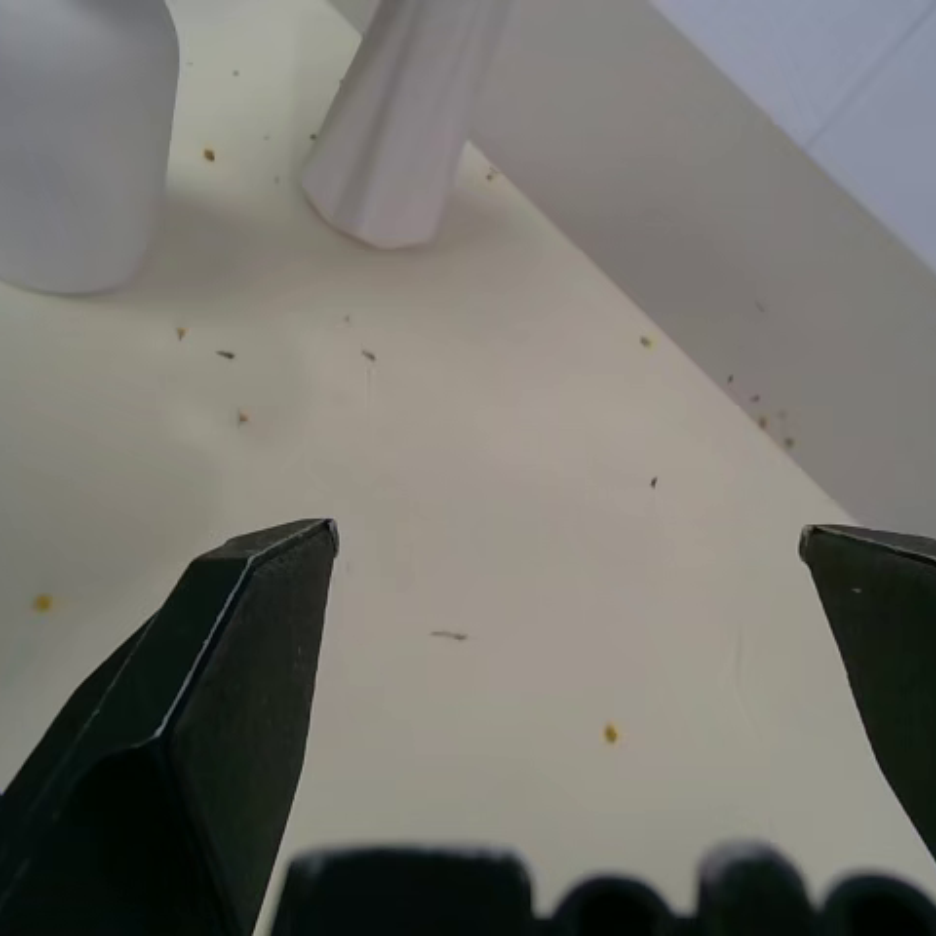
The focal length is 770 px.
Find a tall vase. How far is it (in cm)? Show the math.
Position in the image: (379, 174)
Endpoints: (341, 90), (467, 131)
Apparent size = sqrt((467 - 341)**2 + (131 - 90)**2) = 133 px
True size ~ 6.1 cm
Depth = focal length * true size / apparent size = 770 * 6.1 / 133 = 35.3 cm
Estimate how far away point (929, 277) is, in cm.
70.9
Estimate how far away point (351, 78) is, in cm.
35.3
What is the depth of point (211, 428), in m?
0.307
